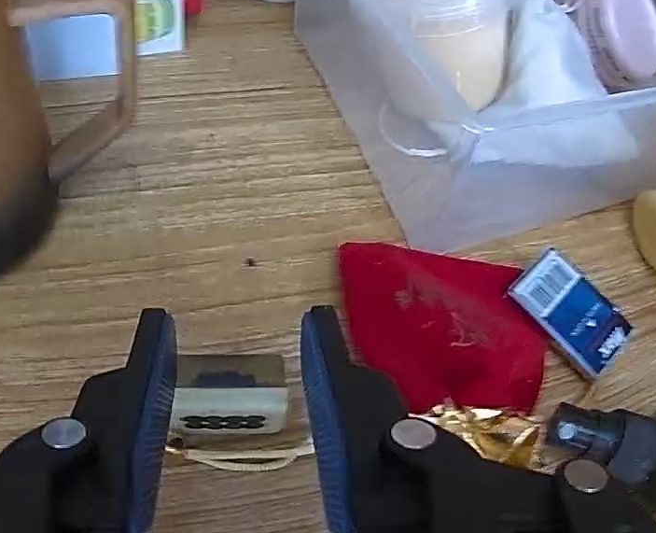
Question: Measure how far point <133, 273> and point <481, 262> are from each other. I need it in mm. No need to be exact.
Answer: Roughly 125 mm.

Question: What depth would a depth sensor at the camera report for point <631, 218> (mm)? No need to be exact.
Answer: It's about 241 mm away.

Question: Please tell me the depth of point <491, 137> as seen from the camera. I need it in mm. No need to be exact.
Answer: About 154 mm.

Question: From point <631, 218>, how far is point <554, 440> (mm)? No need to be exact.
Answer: Approximately 133 mm.

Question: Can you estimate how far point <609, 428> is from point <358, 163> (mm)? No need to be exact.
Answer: Straight line: 144 mm.

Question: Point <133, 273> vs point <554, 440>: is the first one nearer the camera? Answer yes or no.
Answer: No.

